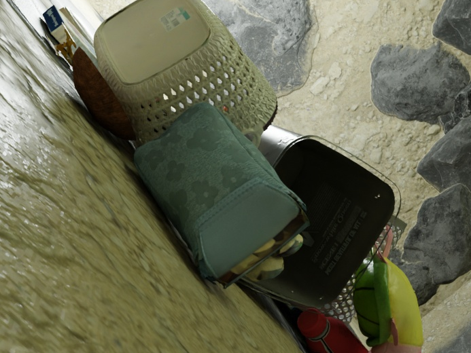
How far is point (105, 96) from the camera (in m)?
0.656
